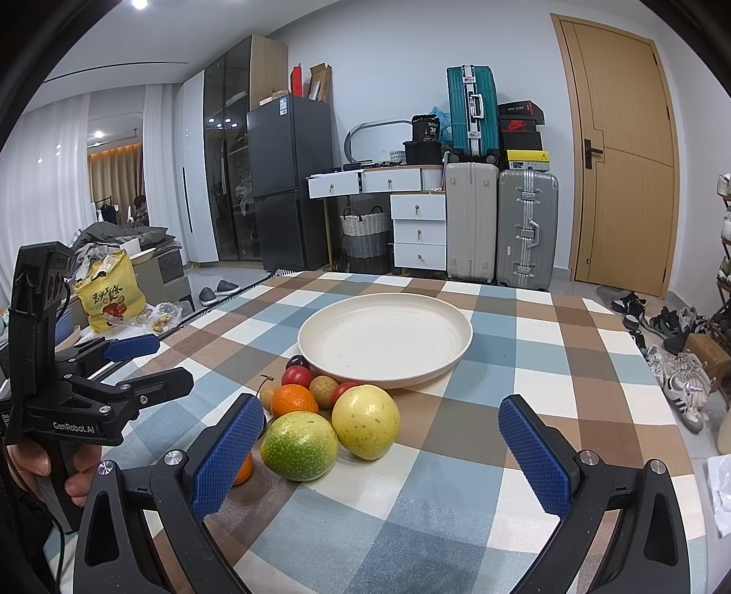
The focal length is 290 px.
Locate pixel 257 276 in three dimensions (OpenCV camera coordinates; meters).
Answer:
(-1.026, -0.206, 2.567)

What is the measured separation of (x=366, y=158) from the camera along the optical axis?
2.260 m

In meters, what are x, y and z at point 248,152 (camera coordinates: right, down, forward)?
(-1.077, -1.334, 2.222)

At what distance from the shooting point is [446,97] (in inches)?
69.60

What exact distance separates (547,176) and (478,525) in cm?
176.7

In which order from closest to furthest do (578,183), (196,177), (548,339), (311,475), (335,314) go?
(311,475), (548,339), (335,314), (578,183), (196,177)

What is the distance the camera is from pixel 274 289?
0.611m

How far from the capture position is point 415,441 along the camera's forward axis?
0.215 metres

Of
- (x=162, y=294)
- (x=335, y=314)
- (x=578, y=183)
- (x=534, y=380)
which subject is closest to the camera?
(x=534, y=380)

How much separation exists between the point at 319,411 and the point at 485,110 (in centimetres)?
198.5

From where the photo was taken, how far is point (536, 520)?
122 millimetres

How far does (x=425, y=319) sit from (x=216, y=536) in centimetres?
36.6

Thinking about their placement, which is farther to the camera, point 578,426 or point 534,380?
point 534,380

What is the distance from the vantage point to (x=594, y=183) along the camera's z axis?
5.172 feet

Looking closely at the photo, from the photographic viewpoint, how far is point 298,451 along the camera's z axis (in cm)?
16.5

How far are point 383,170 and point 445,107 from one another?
31.21 inches

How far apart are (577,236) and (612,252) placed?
37.1 cm

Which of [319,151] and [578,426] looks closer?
[578,426]

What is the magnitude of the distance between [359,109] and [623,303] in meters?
2.564

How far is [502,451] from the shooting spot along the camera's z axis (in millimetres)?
188

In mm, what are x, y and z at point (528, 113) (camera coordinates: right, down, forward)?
(1060, -1270, 1396)

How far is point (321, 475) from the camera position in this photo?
6.90 inches

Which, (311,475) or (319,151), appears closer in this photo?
(311,475)
